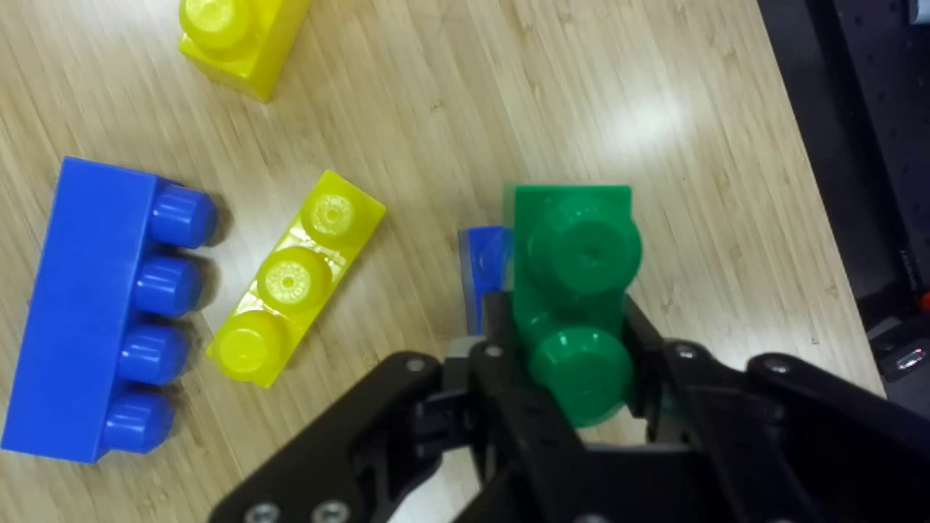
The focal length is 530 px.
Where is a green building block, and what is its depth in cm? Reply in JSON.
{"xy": [576, 234], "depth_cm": 12.7}
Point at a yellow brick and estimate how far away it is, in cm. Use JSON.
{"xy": [240, 31], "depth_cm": 21.0}
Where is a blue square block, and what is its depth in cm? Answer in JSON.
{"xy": [482, 242], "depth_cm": 23.1}
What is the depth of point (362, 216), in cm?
21.9
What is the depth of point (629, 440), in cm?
29.1
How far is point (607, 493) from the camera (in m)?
0.07
